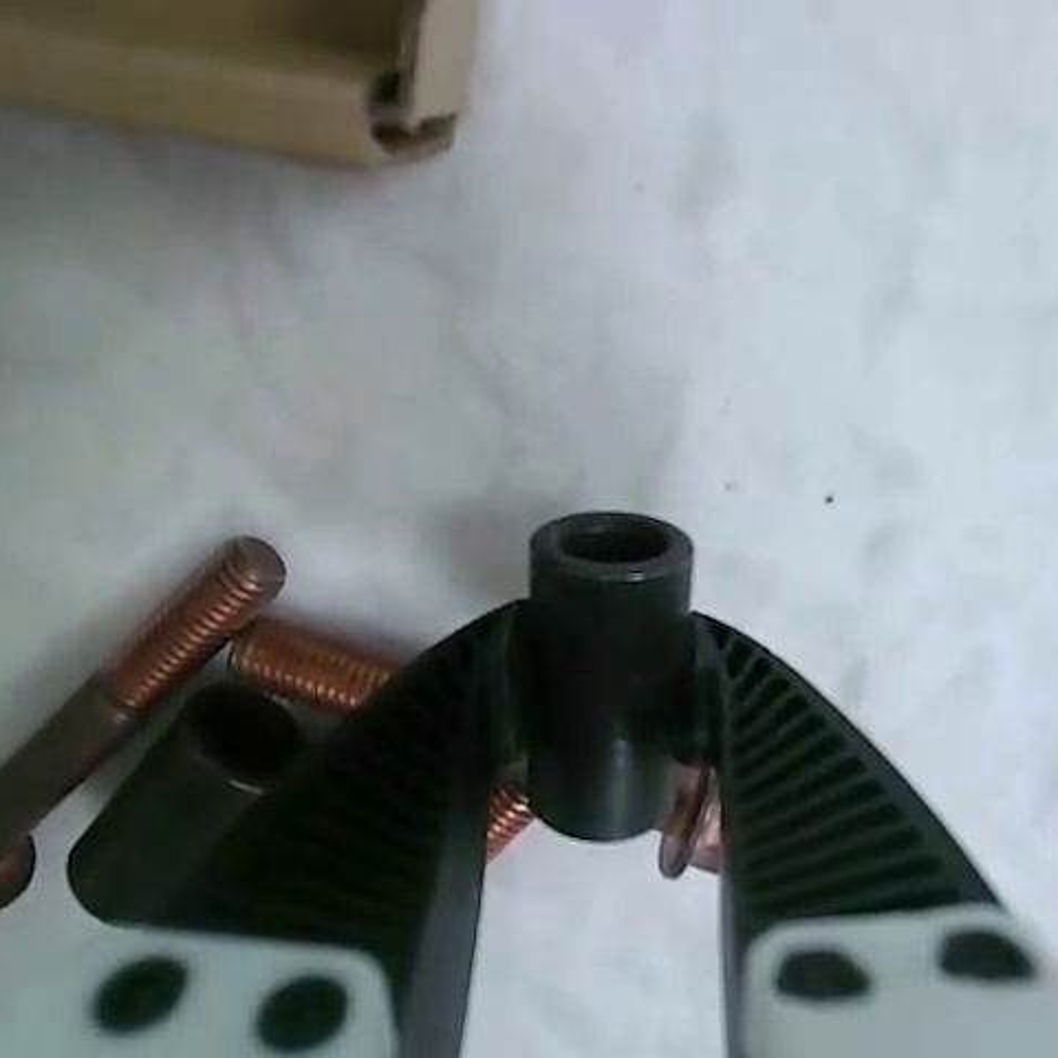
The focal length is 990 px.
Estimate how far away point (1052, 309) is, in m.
0.121
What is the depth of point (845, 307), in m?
0.121
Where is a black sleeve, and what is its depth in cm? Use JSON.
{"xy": [609, 673], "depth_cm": 11.4}
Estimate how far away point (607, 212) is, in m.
0.117
